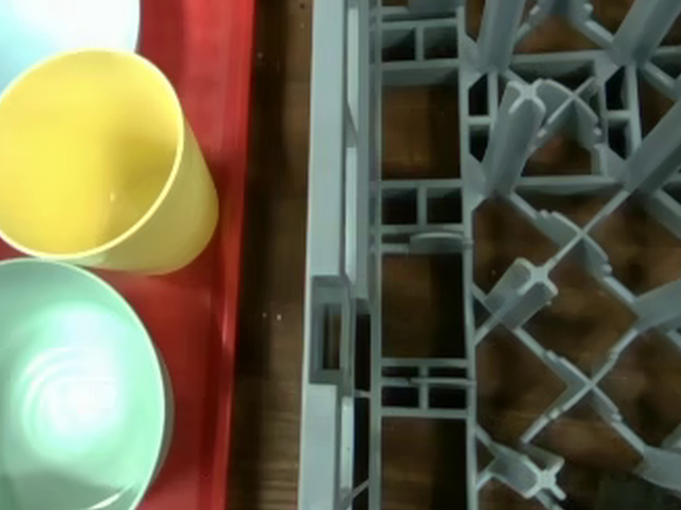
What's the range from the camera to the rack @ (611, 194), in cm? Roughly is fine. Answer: 28
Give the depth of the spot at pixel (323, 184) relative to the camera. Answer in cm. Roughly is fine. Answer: 19
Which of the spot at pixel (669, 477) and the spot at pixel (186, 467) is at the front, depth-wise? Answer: spot at pixel (669, 477)
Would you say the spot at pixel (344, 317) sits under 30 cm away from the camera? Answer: Yes.
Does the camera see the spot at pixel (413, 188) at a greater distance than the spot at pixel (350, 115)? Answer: Yes.
